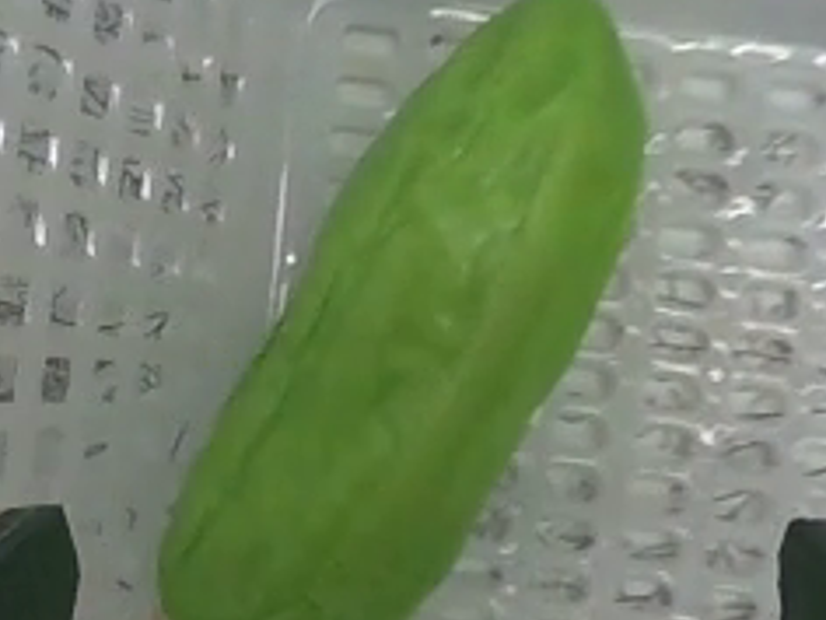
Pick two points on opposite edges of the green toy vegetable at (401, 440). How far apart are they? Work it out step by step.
Actual size ≈ 4.2 cm
Opposite edges: (256, 362), (490, 488)
Size in the image = √((490 - 256)² + (488 - 362)²) = 266 px
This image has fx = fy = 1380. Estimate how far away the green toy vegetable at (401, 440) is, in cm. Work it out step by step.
Distance = focal length · actual size / size in the image = 1380 · 4.2 / 266 = 21.8 cm
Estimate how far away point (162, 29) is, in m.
0.211
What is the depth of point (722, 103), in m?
0.252
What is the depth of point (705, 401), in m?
0.253
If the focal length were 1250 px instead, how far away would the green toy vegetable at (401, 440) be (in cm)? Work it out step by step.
Distance = focal length · actual size / size in the image = 1250 · 4.2 / 266 = 19.7 cm
